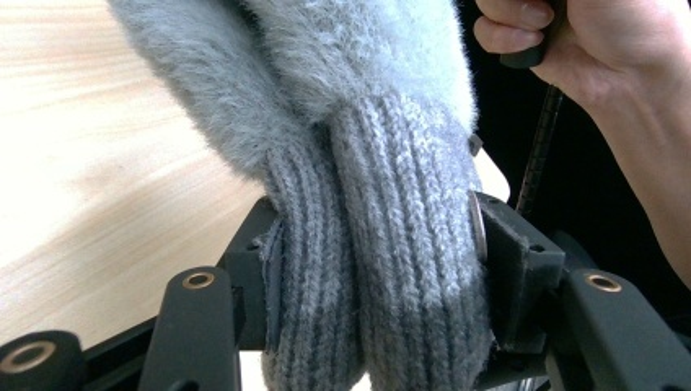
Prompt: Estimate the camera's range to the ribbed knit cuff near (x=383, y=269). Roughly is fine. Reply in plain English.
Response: The range from the camera to the ribbed knit cuff near (x=383, y=269) is 74 mm.

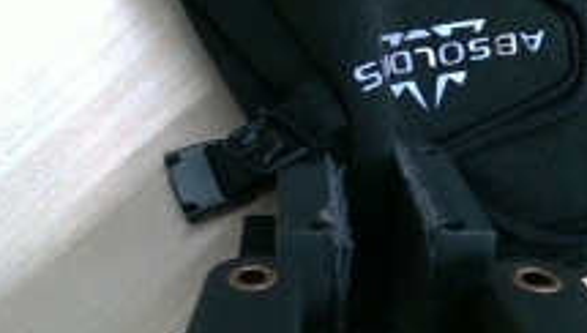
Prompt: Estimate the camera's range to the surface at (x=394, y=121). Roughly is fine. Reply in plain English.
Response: The range from the camera to the surface at (x=394, y=121) is 101 mm.

